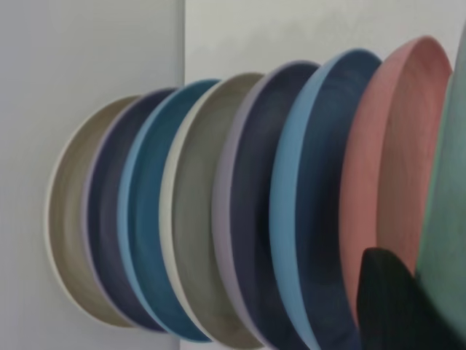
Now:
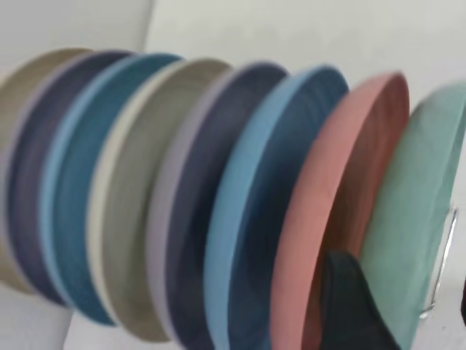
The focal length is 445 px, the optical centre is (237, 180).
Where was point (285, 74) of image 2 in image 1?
[315, 68]
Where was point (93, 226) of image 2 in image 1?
[169, 256]
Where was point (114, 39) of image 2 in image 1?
[159, 71]
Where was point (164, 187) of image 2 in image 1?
[222, 209]
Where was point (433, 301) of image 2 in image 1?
out of view
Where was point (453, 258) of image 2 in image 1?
out of view
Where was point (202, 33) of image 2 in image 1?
[237, 43]
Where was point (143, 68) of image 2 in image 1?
[184, 98]
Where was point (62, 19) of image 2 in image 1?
[109, 67]
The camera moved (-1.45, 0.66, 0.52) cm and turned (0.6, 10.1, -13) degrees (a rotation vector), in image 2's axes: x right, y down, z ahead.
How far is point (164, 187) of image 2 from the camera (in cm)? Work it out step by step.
In image 1: (222, 209)
Lens distortion: small
With the camera's turn undone = (222, 209) rotated by (-0.6, -10.1, 13) degrees = (136, 201)
Disparity in x = 136 − 164 = -28 px
Pixels from centre = 136 − 237 = -101 px
Depth = (focal length × move right − pixels from centre × move ahead) ÷ disparity = (445 × (-1.45) − (-101) × 0.52) ÷ (-28) = (-645.25 − (-52.52)) ÷ (-28) = -592.73 ÷ (-28) = 21.2 cm
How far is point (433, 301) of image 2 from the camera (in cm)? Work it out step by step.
In image 1: out of view, so can't triangulate
Depth ≈ 34.7 cm
